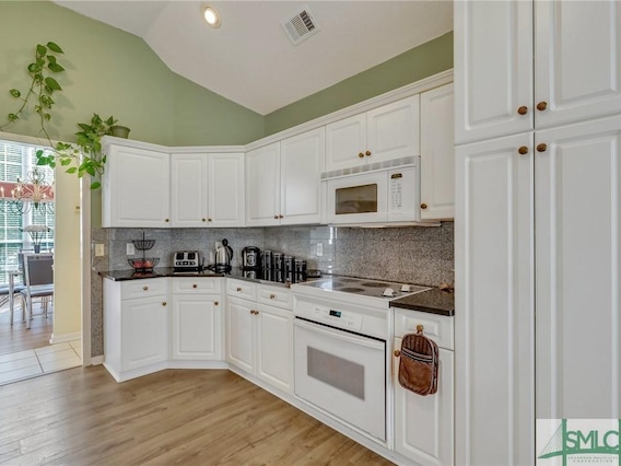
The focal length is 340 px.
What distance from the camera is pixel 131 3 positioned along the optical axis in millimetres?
3078

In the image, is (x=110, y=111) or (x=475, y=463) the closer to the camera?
(x=475, y=463)

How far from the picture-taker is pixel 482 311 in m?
1.55

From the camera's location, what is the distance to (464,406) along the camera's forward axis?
1.61 m

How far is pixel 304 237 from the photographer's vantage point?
3301 millimetres

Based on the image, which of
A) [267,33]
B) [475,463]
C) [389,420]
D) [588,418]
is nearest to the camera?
[588,418]

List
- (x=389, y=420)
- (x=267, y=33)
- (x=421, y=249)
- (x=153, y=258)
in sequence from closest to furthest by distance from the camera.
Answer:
1. (x=389, y=420)
2. (x=421, y=249)
3. (x=267, y=33)
4. (x=153, y=258)

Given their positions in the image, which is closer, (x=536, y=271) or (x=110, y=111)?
(x=536, y=271)

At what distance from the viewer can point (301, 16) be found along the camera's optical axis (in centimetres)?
264

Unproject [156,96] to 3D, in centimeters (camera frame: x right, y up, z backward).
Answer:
(-169, 150, -365)

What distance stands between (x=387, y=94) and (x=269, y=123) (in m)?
2.01

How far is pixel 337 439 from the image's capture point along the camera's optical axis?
213 centimetres

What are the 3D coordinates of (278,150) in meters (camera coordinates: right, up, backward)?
(-0.29, 0.74, -3.03)

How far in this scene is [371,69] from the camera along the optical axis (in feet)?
9.52

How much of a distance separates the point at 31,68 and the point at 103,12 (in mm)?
881

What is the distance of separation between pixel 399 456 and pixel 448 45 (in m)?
2.65

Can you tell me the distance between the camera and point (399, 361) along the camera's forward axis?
181 cm

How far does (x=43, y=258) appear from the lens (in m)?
4.53

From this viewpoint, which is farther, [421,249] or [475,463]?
[421,249]

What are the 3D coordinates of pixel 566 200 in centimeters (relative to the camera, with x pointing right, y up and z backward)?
(98, 12, -134)

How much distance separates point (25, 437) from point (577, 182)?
327 cm

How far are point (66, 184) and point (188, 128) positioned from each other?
170 centimetres

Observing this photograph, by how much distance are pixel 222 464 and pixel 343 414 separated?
0.76 m
